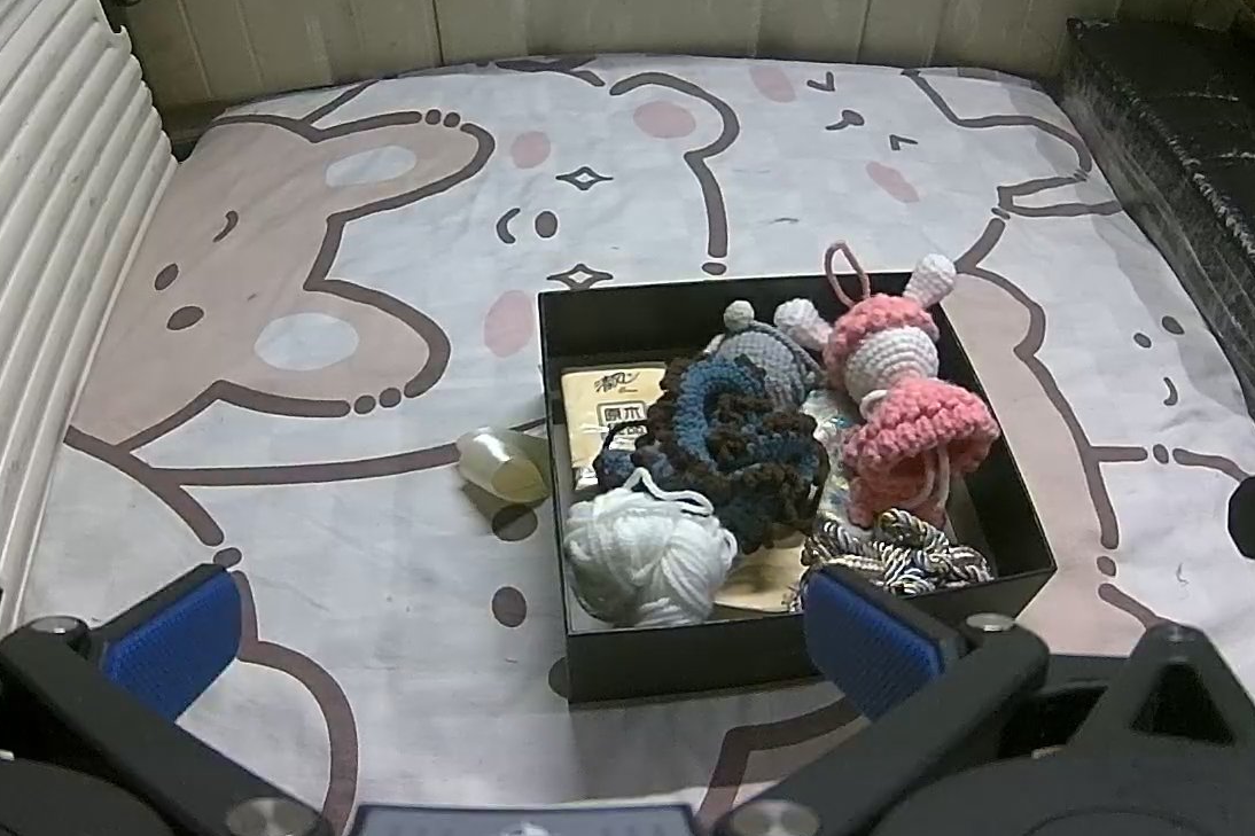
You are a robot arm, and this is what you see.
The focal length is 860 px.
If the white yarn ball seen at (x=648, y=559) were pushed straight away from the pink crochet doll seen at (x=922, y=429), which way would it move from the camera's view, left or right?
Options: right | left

left

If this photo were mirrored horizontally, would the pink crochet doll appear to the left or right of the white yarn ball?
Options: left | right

left

